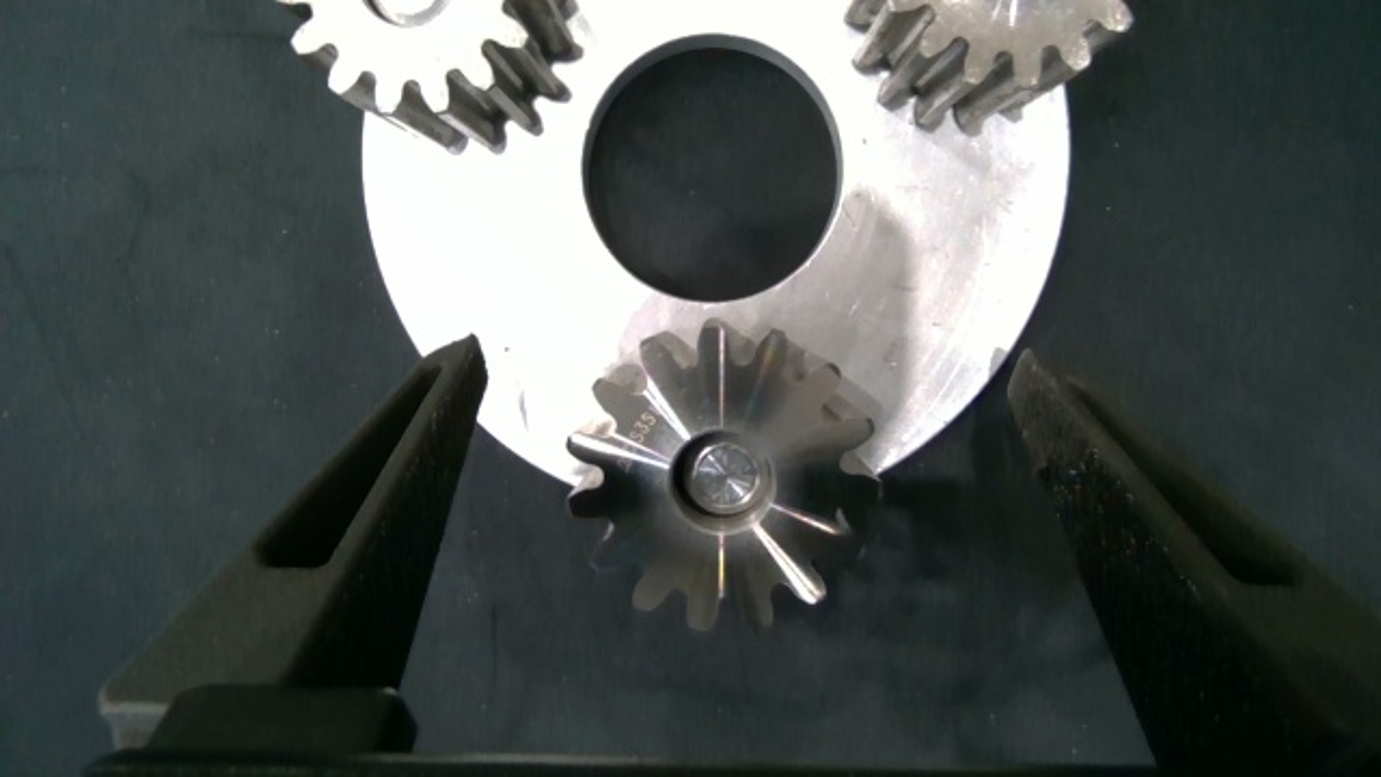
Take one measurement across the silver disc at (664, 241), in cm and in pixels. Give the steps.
True size ≈ 13.4 cm
Edge pixels: (374, 241), (1054, 241)
Size in the image = 1054 - 374 = 680 px
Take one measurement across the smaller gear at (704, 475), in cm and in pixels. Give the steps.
True size ≈ 4.4 cm
Edge pixels: (582, 484), (861, 464)
Size in the image = √((861 - 582)² + (484 - 464)²) = 280 px
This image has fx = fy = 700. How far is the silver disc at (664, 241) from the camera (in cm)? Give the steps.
Distance = focal length × true size / size in the image = 700 × 13.4 / 680 = 13.8 cm
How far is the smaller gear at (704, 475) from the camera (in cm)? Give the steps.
Distance = focal length × true size / size in the image = 700 × 4.4 / 280 = 11.0 cm
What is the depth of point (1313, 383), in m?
0.146
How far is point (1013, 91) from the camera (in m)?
0.111
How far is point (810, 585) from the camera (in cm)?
10.6
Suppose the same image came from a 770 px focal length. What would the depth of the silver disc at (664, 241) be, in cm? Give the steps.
Distance = focal length × true size / size in the image = 770 × 13.4 / 680 = 15.2 cm
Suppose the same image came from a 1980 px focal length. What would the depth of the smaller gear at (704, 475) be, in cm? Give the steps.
Distance = focal length × true size / size in the image = 1980 × 4.4 / 280 = 31.1 cm
